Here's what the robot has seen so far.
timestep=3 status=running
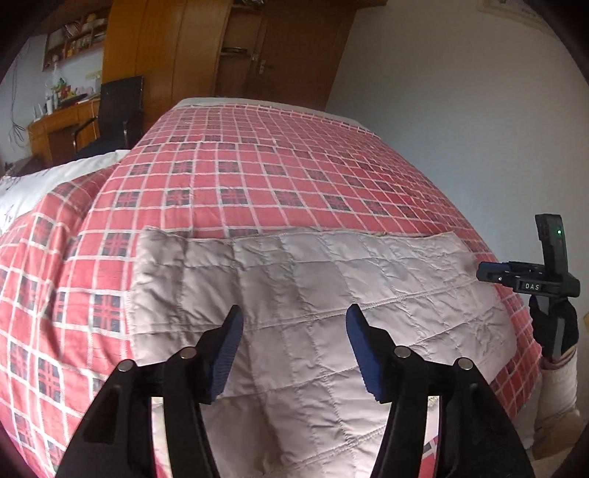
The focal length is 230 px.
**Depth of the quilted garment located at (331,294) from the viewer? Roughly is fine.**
21 cm, roughly.

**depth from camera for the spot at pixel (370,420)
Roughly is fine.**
The depth is 13 cm.

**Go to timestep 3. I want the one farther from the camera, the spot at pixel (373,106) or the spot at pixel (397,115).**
The spot at pixel (373,106).

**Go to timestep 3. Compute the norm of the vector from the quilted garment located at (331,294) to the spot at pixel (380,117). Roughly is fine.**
They're about 186 cm apart.

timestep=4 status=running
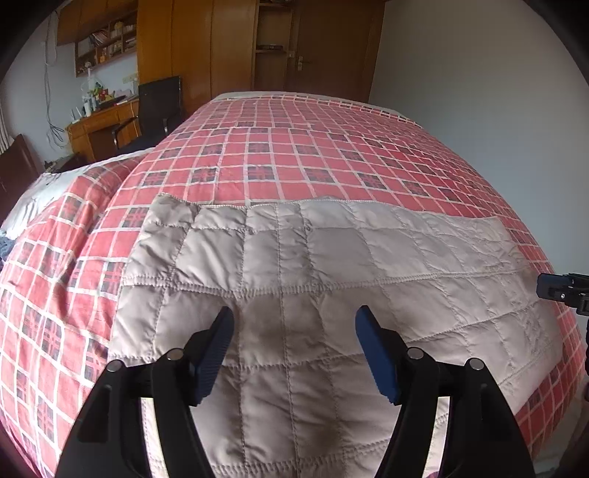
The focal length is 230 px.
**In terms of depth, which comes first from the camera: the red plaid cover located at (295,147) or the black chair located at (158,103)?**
The red plaid cover is closest.

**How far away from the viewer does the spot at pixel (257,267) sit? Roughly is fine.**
It's roughly 16 cm from the lens.

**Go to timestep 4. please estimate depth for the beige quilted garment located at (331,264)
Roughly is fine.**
Close to 17 cm.

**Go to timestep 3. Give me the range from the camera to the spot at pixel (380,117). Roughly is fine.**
The camera is 152 cm from the spot at pixel (380,117).

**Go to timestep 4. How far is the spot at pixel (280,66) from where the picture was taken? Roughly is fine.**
Roughly 165 cm from the viewpoint.

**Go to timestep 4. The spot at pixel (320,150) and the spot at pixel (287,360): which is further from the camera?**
The spot at pixel (320,150), I'd say.

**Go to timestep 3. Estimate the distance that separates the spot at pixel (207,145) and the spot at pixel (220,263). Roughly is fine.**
It's about 39 cm.

